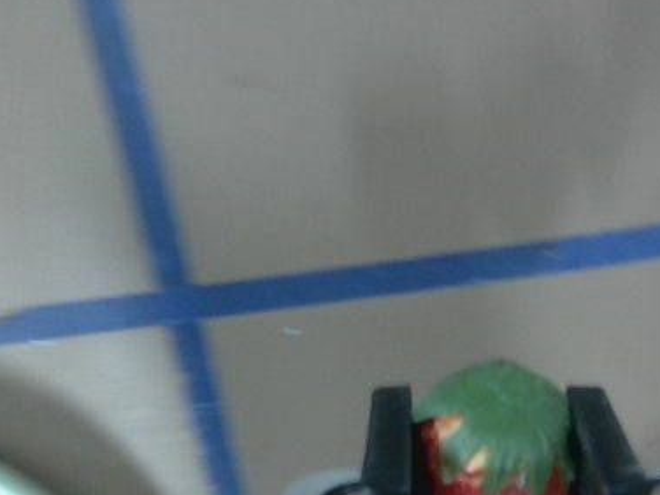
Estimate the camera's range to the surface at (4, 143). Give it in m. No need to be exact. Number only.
0.25
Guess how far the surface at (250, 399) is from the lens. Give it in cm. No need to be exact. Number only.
27
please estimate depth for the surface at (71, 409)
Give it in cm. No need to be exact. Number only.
28
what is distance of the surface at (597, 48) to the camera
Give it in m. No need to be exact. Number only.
0.23
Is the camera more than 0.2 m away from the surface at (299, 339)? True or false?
true
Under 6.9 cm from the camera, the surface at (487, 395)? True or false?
false
